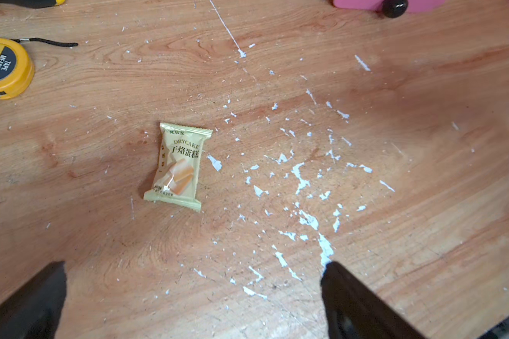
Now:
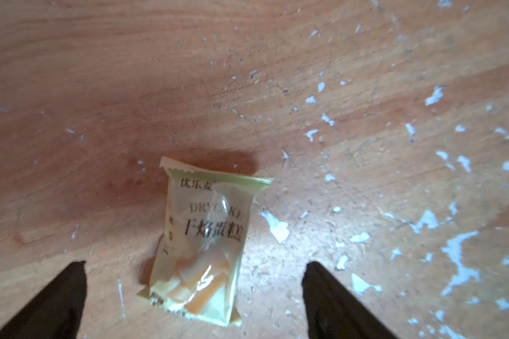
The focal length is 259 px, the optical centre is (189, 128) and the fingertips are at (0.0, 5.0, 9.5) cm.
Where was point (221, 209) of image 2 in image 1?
[188, 143]
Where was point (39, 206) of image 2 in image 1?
[87, 155]
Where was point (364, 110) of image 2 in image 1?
[247, 111]
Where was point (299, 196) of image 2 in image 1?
[224, 148]
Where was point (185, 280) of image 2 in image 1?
[172, 175]
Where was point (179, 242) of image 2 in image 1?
[169, 157]
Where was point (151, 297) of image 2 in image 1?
[154, 187]
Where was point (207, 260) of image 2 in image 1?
[184, 166]
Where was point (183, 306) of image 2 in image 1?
[171, 190]
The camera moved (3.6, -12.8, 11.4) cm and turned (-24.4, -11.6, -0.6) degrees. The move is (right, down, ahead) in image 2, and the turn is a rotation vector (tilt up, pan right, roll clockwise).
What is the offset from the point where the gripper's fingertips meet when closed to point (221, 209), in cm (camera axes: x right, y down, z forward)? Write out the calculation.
In image 1: (188, 143)
Lens distortion: small
Corrected for the turn = (188, 143) rotated by (24.4, 11.6, 0.6) degrees = (244, 27)
Disparity in y = 27 - 209 = -182 px
Pixels from centre = 27 - 128 = -101 px
Depth = (focal length × move down - pixels from centre × move ahead) / disparity = (259 × (-12.8) - (-101) × 11.4) / (-182) = (-3315.2 - (-1151.4)) / (-182) = -2163.8 / (-182) = 11.9 cm
Right of the camera ≈ 1.5 cm
Down from the camera ≈ 3.5 cm
From the fingertips = (right, down, depth) - fingertips = (1.5, 3.5, 11.9) - (0.0, 5.0, 9.5) = (1.5, -1.5, 2.4) cm
Between the fingers? no
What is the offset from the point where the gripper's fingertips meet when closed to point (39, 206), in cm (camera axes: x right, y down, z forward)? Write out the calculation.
In image 1: (87, 155)
Lens distortion: small
Corrected for the turn = (87, 155) rotated by (24.4, 11.6, 0.6) degrees = (141, 42)
Disparity in y = 42 - 206 = -164 px
Pixels from centre = 42 - 128 = -86 px
Depth = (focal length × move down - pixels from centre × move ahead) / disparity = (259 × (-12.8) - (-86) × 11.4) / (-164) = (-3315.2 - (-980.4)) / (-164) = -2334.8 / (-164) = 14.2 cm
Right of the camera ≈ -8.2 cm
Down from the camera ≈ 4.1 cm
From the fingertips = (right, down, depth) - fingertips = (-8.2, 4.1, 14.2) - (0.0, 5.0, 9.5) = (-8.2, -0.9, 4.7) cm
Between the fingers? no
